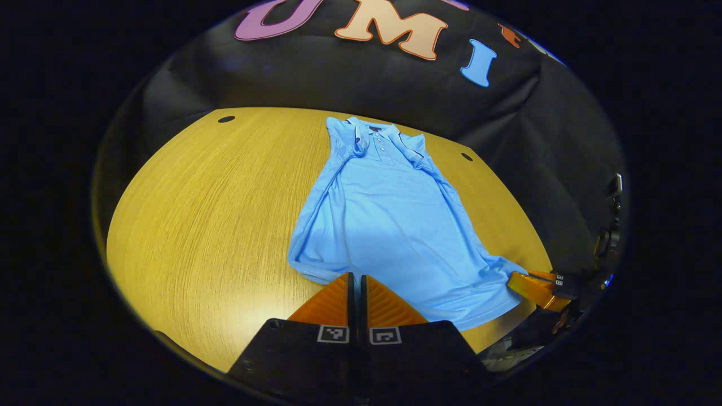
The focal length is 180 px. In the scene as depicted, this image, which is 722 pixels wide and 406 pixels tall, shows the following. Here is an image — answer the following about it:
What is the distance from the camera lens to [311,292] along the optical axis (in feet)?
0.524

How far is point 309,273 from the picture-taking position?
6.48 inches

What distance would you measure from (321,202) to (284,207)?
0.050m

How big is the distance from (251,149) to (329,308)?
33.9 centimetres

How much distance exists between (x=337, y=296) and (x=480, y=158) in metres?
0.843

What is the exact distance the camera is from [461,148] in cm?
59.6

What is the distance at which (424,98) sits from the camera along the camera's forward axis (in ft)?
1.651

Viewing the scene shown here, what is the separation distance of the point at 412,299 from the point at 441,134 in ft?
2.316

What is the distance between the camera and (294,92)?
0.430m

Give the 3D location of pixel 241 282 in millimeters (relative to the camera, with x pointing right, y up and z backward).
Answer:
(-125, -90, -142)

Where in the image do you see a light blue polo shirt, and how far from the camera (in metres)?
(383, 220), 0.245 metres

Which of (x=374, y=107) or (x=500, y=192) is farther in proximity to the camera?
(x=374, y=107)

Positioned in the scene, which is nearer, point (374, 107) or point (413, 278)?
point (413, 278)

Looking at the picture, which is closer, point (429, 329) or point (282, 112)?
point (429, 329)

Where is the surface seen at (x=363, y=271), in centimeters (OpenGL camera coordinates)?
(0.3, -8.2, -18.7)

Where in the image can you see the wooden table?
(214, 214)

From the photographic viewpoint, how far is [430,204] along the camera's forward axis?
0.969 feet

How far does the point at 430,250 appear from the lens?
0.227 m

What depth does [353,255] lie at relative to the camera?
198 millimetres
